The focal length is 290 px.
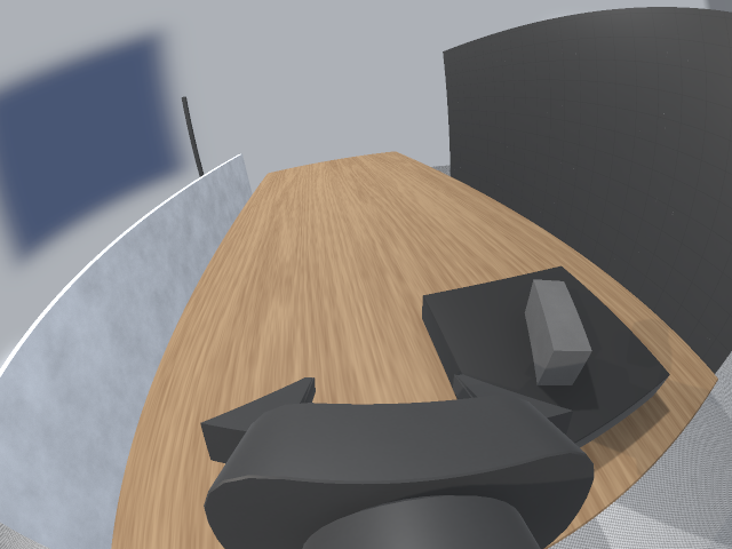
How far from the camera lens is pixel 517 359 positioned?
19.7cm

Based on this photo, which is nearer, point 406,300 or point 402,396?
point 402,396

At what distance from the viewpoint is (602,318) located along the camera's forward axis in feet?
0.693

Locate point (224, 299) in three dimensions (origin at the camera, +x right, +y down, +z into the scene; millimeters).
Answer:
(-205, 36, 379)

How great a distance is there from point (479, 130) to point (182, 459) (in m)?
1.303

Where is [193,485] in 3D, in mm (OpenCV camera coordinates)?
(-139, 170, 156)

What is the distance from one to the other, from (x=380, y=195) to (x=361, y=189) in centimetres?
8.6

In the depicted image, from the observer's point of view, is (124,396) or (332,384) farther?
(124,396)

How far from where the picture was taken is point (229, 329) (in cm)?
32.1

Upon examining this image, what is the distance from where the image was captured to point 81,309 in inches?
9.25

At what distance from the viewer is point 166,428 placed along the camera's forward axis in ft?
0.658

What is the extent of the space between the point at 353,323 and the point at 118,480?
388 mm

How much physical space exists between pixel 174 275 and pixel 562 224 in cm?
102.7

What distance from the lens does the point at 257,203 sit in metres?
0.793

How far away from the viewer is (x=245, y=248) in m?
0.519

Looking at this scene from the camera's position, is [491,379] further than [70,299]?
No

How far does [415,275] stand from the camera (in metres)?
0.376
